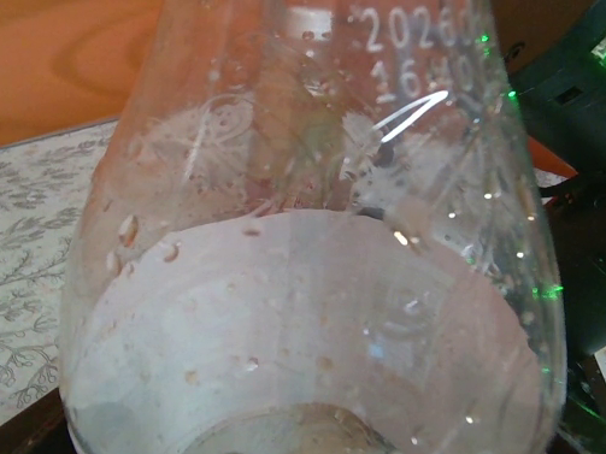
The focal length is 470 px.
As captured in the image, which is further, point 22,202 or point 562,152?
point 22,202

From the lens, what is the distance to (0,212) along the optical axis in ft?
1.257

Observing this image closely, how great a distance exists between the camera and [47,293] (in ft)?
1.016

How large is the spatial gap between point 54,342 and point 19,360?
0.79 inches

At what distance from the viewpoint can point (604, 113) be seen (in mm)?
127

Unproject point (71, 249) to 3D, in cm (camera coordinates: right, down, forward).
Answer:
(-17.5, 1.7, 35.1)

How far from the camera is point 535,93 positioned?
12.9cm

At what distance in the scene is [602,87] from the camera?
122 millimetres

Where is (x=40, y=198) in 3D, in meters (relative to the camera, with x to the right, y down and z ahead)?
(-0.233, -0.026, 0.408)

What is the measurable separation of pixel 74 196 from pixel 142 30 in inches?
12.06

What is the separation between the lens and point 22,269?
327 millimetres

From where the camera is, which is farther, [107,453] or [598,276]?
[598,276]

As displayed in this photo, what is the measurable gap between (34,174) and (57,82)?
0.545ft

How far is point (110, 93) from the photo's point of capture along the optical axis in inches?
24.17

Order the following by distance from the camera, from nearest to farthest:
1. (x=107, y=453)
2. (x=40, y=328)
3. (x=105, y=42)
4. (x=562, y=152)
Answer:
(x=107, y=453) → (x=562, y=152) → (x=40, y=328) → (x=105, y=42)

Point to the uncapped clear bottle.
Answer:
(316, 282)

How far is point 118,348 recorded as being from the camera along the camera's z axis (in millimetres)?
75

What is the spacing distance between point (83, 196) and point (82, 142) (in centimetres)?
12.6
